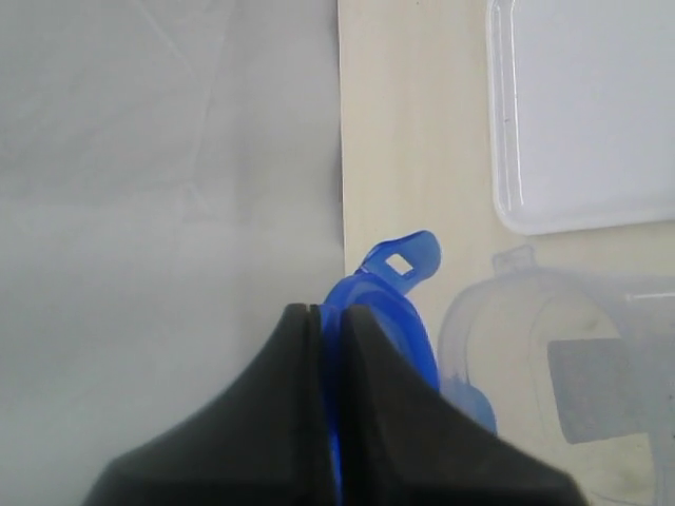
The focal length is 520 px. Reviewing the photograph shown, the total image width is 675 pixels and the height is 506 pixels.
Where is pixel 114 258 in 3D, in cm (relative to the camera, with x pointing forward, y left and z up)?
(51.0, 21.5, -2.9)

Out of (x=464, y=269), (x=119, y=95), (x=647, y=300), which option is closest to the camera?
(x=647, y=300)

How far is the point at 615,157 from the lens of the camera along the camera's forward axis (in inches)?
12.05

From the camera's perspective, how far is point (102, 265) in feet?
1.656

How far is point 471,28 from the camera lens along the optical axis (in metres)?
0.423

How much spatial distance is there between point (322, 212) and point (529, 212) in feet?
0.978

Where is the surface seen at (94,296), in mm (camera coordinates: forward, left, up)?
(499, 229, -64)

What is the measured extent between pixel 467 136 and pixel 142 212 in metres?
0.324

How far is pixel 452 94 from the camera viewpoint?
44.2 cm

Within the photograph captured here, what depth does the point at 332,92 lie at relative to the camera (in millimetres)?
640

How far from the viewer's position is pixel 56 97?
501 mm

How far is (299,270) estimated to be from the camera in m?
0.596

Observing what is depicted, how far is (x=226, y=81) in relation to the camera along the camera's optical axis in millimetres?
579

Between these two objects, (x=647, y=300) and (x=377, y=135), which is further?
(x=377, y=135)

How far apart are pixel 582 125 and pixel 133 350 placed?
0.435 meters

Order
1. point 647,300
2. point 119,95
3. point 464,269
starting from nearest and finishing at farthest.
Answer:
point 647,300 < point 464,269 < point 119,95

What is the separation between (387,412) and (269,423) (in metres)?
0.017

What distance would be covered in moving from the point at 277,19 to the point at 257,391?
0.606m

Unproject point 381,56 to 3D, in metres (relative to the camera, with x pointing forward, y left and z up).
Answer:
(0.552, -0.049, 0.183)

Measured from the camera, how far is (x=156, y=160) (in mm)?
537

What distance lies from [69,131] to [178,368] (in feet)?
0.837

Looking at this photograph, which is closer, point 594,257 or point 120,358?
point 594,257
